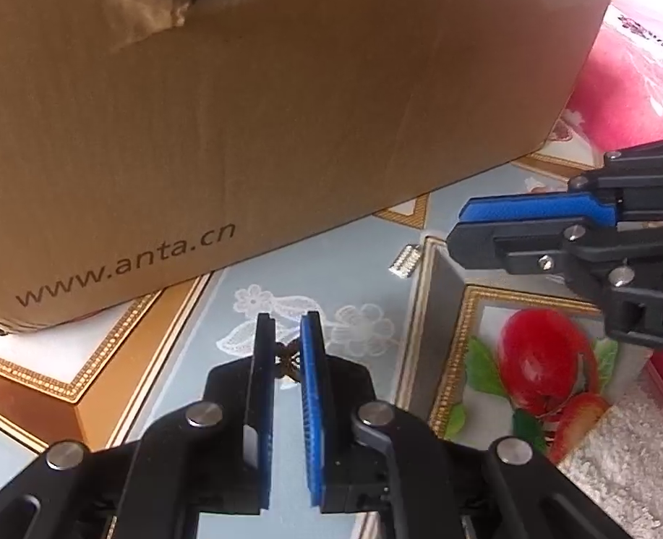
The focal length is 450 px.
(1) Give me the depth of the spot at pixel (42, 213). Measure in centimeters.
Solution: Approx. 9.3 centimeters
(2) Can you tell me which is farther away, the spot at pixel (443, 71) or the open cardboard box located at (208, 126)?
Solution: The spot at pixel (443, 71)
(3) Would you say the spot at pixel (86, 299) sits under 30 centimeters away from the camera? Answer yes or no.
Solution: Yes
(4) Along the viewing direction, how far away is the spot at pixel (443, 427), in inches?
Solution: Approx. 5.3 inches
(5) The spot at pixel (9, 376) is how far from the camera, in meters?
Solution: Approx. 0.115 meters
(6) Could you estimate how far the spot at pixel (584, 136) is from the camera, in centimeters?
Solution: Approx. 27.1 centimeters
